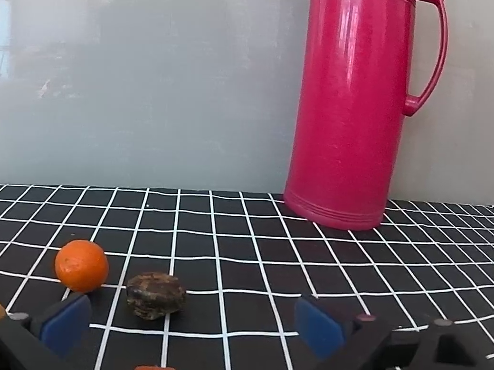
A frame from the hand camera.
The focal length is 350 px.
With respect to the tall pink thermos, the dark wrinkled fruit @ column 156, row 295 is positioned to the left in the frame.
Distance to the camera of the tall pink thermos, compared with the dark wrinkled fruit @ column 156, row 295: farther.
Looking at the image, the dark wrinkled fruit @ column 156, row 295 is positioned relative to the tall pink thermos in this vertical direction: down.
